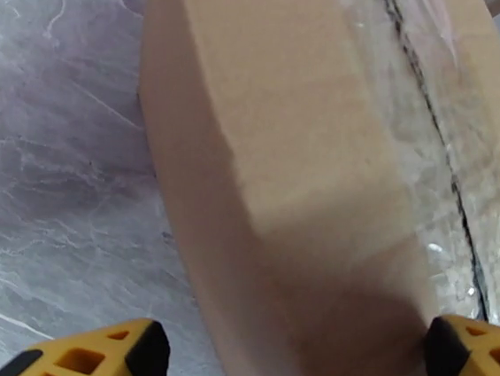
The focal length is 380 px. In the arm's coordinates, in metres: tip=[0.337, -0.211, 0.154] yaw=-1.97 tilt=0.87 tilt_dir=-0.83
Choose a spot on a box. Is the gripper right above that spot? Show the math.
Box: at (273, 144)
Where the gripper would land: (308, 338)
Offset right in the picture ≈ -0.016 m
Offset up in the picture ≈ 0.048 m
Picture right, in the arm's axes = (cos(yaw), sin(yaw)) = (cos(-1.97), sin(-1.97)) = (-0.389, -0.921)
Picture up, in the arm's axes = (-sin(yaw), cos(yaw)) = (0.921, -0.389)
Move = offset right × picture right + offset up × picture up = -0.016 × (-0.389, -0.921) + 0.048 × (0.921, -0.389) = (0.050, -0.004) m
Target = tip + move = (0.337, -0.211) + (0.050, -0.004) = (0.387, -0.215) m
Length of the move = √(0.050² + (-0.004)²) = 0.050 m
Lined up (within 0.02 m)? 0.050 ≥ 0.02, so no
